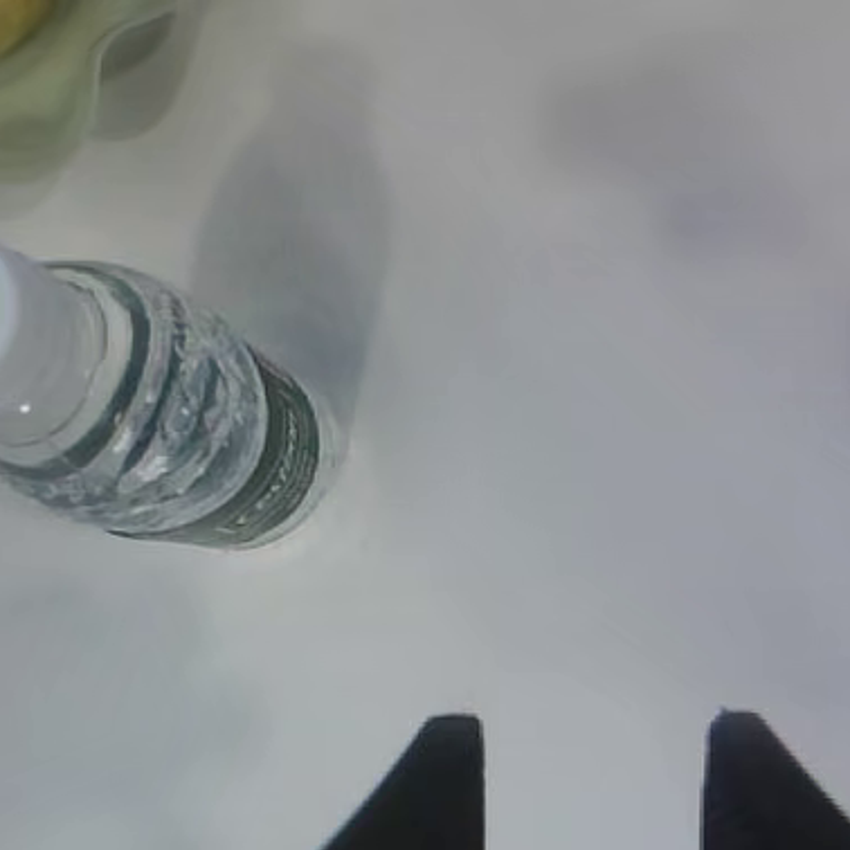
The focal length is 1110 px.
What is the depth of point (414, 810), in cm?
9.5
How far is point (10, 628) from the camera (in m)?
0.366
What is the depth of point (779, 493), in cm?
36.4
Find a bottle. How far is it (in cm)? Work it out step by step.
Position in the image: (145, 417)
Edges: (21, 490), (147, 277)
Apparent size = √((147 − 21)² + (490 − 277)²) = 247 px
Real size ≈ 5.5 cm
Distance from the camera = focal length × real size / apparent size = 1110 × 5.5 / 247 = 24.7 cm
